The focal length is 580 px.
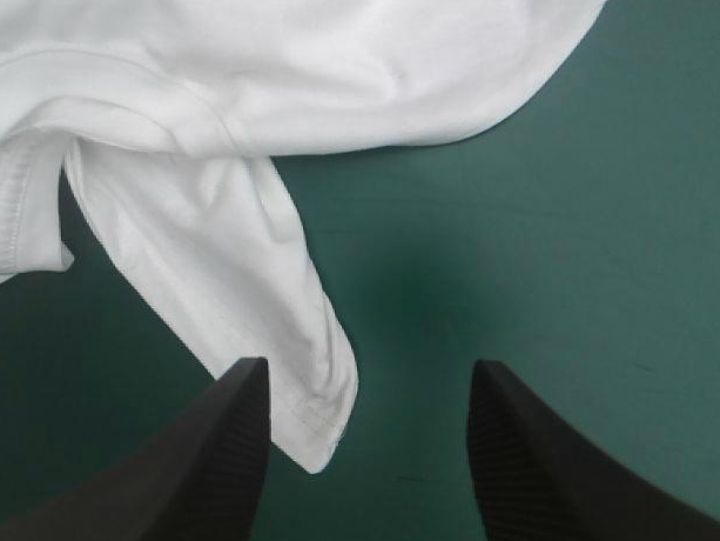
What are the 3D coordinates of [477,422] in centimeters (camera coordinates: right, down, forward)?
(2.3, 3.0, 11.5)

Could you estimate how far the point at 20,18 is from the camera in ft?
0.803

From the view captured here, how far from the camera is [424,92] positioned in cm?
24.2

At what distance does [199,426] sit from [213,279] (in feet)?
0.550

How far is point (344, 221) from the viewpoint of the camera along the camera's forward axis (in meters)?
0.250

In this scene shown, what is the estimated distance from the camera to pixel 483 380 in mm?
109

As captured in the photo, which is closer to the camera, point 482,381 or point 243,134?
point 482,381

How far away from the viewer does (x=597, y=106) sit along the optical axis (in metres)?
0.239

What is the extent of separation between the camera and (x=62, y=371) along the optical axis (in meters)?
0.264

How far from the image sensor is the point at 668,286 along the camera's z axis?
0.239m

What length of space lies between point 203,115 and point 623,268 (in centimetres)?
18.8

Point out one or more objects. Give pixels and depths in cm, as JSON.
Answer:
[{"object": "T-shirt", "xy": [283, 75], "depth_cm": 24.5}]

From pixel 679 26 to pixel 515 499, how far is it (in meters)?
0.223

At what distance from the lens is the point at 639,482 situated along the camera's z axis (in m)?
0.078

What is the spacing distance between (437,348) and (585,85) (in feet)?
0.414

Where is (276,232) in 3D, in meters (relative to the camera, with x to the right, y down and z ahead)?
(-0.036, -0.016, 0.249)
